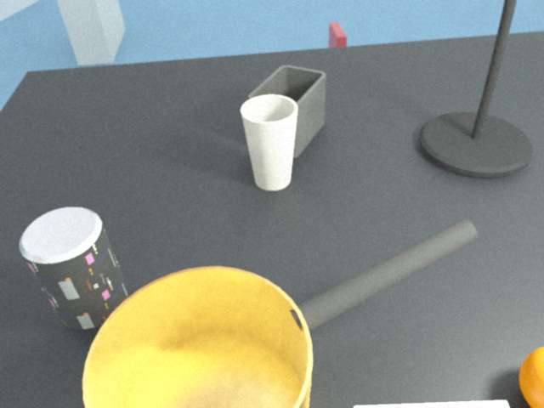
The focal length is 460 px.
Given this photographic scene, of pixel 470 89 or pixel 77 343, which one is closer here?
pixel 77 343

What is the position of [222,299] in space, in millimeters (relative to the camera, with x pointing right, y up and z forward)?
(-47, -90, 437)

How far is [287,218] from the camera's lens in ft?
1.95

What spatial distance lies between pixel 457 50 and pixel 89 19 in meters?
2.17

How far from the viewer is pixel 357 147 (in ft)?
2.32

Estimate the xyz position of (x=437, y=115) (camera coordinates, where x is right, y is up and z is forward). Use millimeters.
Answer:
(274, 147, 767)

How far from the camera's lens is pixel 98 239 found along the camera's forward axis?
1.416ft

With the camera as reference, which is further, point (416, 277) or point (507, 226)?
point (507, 226)

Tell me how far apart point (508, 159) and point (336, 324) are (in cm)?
36.1

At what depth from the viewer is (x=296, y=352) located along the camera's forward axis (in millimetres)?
407

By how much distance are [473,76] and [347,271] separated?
1.800 feet

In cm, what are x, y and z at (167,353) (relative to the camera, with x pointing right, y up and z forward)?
(-10.1, -14.5, 45.1)

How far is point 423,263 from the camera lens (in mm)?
387

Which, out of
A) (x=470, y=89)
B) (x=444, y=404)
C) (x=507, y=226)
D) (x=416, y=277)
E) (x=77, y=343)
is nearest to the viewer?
(x=444, y=404)

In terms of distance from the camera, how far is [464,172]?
0.64 metres

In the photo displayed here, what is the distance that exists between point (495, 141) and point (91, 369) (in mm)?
602

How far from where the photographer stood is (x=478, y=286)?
501mm

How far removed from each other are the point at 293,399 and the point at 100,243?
22.8 cm

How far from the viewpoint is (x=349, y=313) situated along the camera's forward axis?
1.581 feet

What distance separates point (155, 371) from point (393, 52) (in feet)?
2.60

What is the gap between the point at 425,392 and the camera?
416 millimetres

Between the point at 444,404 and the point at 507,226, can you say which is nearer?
the point at 444,404

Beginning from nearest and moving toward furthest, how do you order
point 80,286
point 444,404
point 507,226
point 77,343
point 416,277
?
point 444,404 → point 80,286 → point 77,343 → point 416,277 → point 507,226
